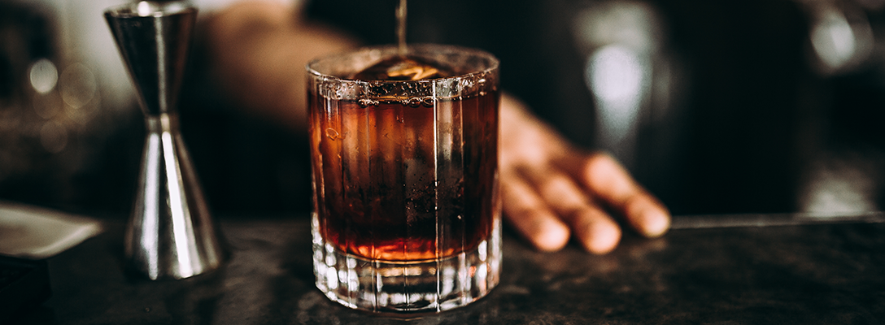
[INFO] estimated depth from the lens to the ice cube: 33.0 cm.
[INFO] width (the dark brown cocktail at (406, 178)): 7.2 cm.
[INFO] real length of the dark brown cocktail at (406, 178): 10.3 cm.
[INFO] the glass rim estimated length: 8.7 cm.
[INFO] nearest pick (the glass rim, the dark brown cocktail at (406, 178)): The dark brown cocktail.
